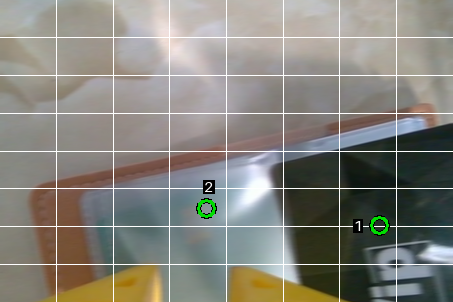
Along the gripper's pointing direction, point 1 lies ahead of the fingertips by 7 millimetres.
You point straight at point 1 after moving 51 millimetres right and 14 millimetres up.
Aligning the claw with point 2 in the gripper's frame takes 3 millimetres right and 14 millimetres up.
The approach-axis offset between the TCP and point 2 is 15 millimetres.
